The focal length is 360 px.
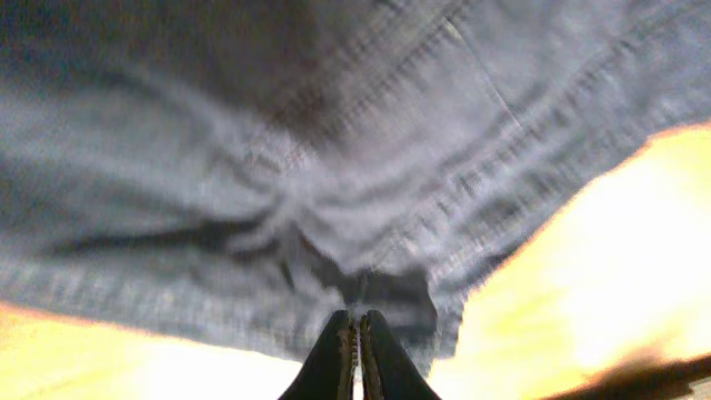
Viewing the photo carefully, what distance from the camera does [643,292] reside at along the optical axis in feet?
0.93

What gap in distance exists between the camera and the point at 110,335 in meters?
0.17

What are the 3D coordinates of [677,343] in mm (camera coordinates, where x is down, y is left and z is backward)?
(146, -325, -364)

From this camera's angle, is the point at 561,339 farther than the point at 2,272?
Yes

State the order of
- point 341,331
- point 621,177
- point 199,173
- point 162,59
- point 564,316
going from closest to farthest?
point 341,331 → point 162,59 → point 199,173 → point 621,177 → point 564,316

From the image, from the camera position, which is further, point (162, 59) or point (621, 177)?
point (621, 177)

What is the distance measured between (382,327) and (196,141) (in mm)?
96

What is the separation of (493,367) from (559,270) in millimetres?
107

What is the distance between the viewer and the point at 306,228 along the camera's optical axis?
0.17 metres

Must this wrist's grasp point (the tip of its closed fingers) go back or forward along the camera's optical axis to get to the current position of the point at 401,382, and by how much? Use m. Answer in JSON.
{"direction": "back", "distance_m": 0.035}

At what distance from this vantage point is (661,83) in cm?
16.5

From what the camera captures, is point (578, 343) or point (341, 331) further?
point (578, 343)

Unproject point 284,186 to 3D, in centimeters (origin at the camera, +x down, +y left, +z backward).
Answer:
(-0.6, 3.1, -15.3)

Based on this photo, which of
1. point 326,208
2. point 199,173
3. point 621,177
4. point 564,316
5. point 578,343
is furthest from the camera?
point 578,343

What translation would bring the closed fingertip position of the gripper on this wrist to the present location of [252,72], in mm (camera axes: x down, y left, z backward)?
(-78, 35, -28)

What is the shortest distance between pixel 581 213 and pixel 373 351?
0.611 feet

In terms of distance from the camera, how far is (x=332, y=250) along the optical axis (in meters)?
0.17

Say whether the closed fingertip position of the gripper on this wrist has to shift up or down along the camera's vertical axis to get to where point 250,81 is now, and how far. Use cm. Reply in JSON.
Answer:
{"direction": "up", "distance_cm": 7.5}

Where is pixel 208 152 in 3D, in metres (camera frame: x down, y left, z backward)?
(-0.018, 0.057, -0.136)

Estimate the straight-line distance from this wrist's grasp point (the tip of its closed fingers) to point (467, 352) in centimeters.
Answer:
20.4

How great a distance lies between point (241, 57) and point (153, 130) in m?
0.04

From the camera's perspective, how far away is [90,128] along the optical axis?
0.12 metres

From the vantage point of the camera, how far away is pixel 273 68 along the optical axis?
4.89 inches

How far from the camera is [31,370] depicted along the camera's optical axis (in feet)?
0.55

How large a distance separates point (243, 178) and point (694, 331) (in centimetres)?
45.8

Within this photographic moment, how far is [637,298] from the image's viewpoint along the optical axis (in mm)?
286
